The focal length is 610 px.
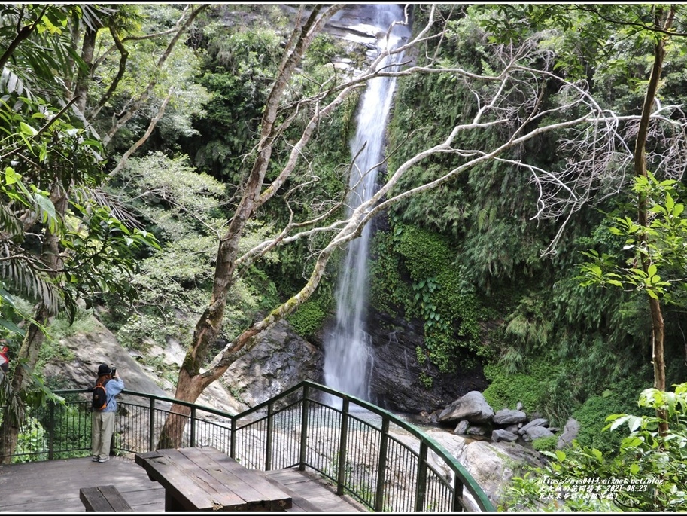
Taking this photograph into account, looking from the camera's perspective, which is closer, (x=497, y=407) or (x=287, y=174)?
(x=287, y=174)

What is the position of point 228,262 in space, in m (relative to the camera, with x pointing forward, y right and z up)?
(7.99, -1.49, -0.06)

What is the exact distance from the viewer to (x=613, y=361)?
1127 centimetres

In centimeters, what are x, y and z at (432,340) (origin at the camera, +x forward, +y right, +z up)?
(1431, 207, -191)

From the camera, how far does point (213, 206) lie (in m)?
12.4

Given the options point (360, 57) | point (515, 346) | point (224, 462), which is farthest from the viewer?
point (360, 57)

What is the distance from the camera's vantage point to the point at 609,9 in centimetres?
391

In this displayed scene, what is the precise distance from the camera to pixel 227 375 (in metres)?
14.2

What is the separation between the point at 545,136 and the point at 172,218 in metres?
8.53

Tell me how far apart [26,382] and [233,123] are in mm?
11231

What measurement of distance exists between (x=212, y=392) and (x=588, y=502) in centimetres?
1082

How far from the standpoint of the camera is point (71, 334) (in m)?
11.6

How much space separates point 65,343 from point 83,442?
7.31 ft

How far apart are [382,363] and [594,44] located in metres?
10.5

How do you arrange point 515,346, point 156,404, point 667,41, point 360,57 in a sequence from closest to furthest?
point 667,41, point 156,404, point 515,346, point 360,57

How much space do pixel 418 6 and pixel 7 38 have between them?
14.1 metres

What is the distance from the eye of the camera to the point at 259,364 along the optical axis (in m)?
14.8

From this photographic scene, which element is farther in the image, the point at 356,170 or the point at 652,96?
the point at 356,170

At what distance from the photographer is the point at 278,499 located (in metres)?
3.63

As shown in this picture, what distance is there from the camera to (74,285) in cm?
504

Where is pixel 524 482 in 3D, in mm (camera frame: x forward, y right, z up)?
(3460, 1026, -1269)

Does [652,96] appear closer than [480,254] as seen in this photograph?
Yes

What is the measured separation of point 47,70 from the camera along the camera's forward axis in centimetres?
325
